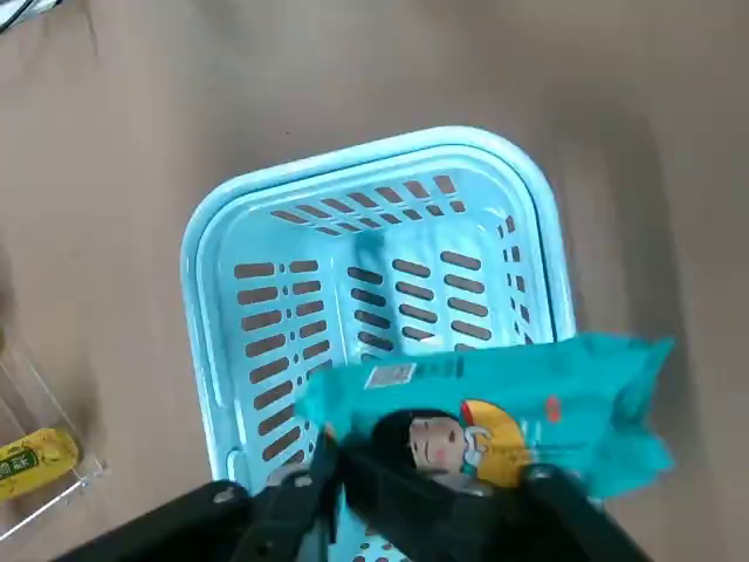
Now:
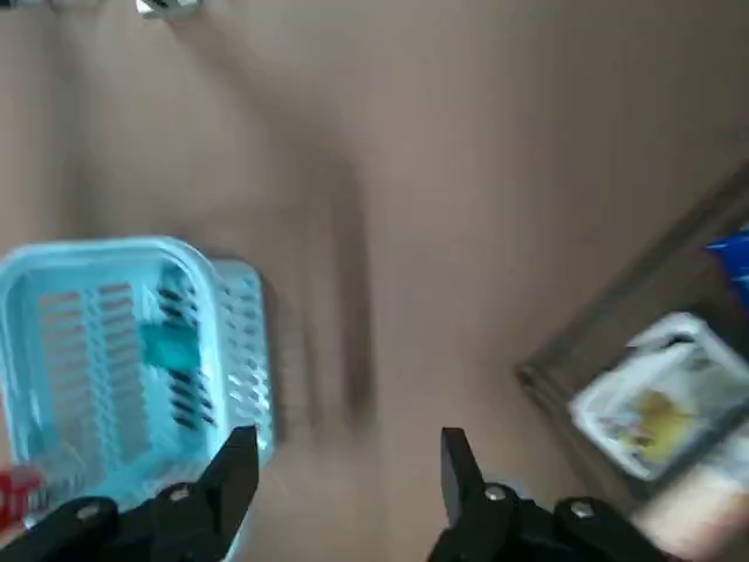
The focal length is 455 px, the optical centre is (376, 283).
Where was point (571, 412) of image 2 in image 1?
out of view
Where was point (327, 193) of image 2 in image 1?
[589, 104]
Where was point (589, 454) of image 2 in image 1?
out of view
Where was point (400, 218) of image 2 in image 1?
[713, 119]
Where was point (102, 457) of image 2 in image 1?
hidden
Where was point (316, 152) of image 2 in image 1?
[569, 51]
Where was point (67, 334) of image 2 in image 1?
[262, 322]
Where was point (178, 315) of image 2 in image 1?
[379, 301]
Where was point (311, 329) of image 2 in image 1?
[578, 300]
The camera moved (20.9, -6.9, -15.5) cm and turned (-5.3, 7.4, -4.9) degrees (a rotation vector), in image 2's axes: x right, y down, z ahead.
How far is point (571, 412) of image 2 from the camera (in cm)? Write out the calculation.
Match in image 1: out of view, so can't triangulate
Depth ≈ 51.9 cm
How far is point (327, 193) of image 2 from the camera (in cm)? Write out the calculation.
Match in image 1: (589, 104)
Lens distortion: small
Corrected for the turn = (589, 104) rotated by (5.3, -7.4, 4.9) degrees = (544, 81)
Disparity in x = 544 - 327 = 217 px
Pixels from centre = 544 - 376 = 168 px
Depth = (focal length · move right - pixels from centre · move ahead) / disparity = (455 · 20.9 - 168 · (-15.5)) / 217 = (9509.5 - (-2604)) / 217 = 12113.5 / 217 = 55.8 cm
